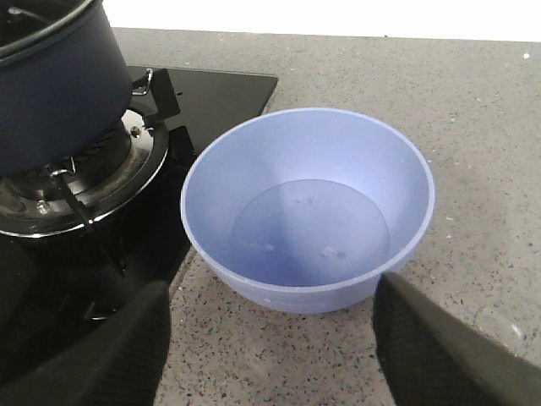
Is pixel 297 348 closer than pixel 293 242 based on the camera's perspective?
Yes

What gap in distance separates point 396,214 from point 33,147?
0.250 meters

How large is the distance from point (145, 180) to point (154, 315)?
0.912 feet

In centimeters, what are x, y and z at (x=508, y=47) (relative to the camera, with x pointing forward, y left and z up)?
(45.1, -25.3, 15.8)

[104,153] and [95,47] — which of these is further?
[104,153]

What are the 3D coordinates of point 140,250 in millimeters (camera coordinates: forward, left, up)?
(317, 102, -43)

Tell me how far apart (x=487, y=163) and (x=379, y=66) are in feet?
0.573

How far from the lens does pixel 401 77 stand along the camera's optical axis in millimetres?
439

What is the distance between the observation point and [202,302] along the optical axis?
11.22 inches

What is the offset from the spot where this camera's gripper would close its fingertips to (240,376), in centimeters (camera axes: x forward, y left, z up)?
(13.1, 2.1, -7.7)

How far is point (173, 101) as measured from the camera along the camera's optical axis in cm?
39.8

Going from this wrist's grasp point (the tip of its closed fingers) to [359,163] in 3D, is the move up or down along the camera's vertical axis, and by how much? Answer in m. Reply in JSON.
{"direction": "up", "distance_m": 0.055}

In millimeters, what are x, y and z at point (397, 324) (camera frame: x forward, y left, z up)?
(97, -29, -30)

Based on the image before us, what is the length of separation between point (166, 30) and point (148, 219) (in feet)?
1.148

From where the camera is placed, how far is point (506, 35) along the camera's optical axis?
18.05 inches

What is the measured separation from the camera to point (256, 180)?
12.69 inches

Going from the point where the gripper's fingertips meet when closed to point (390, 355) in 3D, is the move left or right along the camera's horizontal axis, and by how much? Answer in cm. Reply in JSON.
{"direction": "right", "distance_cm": 2.8}

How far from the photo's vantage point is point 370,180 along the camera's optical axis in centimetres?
30.6

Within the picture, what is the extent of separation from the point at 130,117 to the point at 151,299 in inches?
13.75

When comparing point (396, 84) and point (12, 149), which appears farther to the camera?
point (396, 84)

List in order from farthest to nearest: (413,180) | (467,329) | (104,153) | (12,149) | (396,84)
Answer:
(396,84), (104,153), (12,149), (413,180), (467,329)

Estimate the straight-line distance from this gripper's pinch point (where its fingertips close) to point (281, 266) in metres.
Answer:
0.172

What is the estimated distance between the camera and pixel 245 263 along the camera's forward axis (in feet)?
0.952

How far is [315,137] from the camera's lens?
1.032 ft

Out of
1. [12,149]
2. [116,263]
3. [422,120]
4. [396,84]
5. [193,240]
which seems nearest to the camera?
[193,240]

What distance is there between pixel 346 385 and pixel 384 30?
1.339 feet

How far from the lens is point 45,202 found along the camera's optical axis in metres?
0.342
